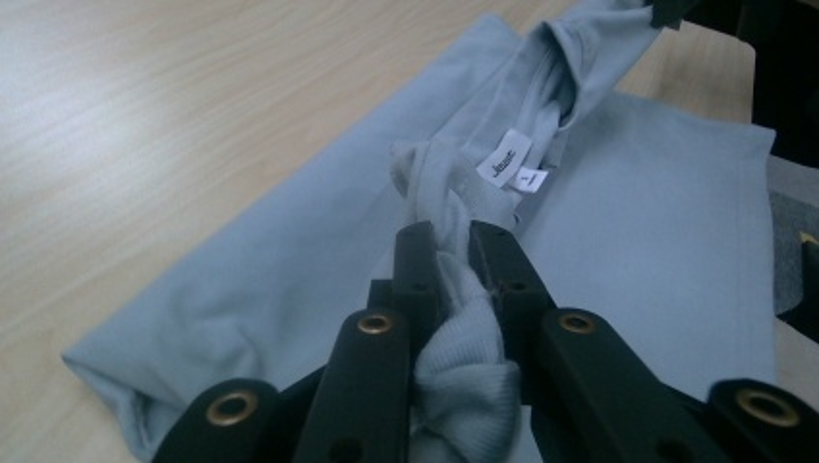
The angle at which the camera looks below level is 50°.
